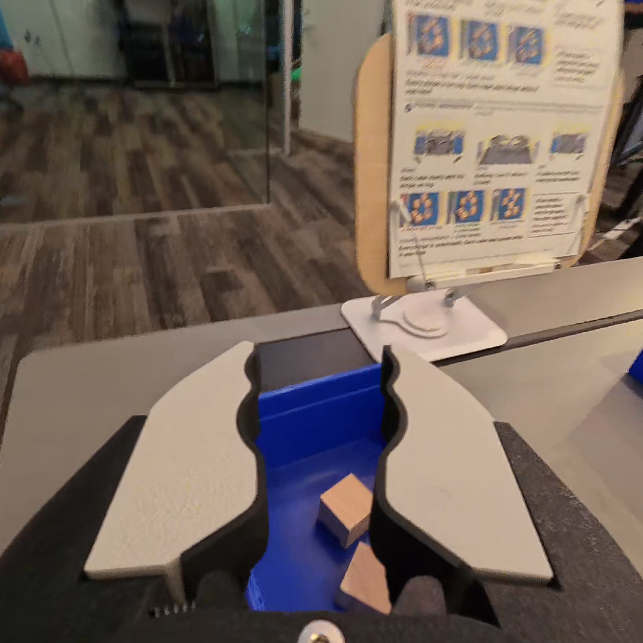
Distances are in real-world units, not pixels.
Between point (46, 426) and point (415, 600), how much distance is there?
47.9 cm

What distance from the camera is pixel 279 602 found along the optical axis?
28.8cm

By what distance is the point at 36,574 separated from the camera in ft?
0.183

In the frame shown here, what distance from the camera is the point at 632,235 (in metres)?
2.853

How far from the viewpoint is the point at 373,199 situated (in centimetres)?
41.5

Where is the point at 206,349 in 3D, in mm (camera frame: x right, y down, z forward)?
(-157, 42, 533)

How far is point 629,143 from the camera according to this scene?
945 mm

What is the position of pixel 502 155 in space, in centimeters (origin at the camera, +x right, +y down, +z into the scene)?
(19.3, -17.3, 44.8)

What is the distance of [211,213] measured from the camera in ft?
9.011

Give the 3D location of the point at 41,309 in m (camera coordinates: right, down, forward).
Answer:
(-1.240, -0.034, 1.763)

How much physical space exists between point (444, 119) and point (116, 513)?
44.5 cm

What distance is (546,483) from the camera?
0.242ft

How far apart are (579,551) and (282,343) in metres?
0.507

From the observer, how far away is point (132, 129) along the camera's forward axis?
14.078ft

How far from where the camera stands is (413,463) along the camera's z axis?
0.256ft
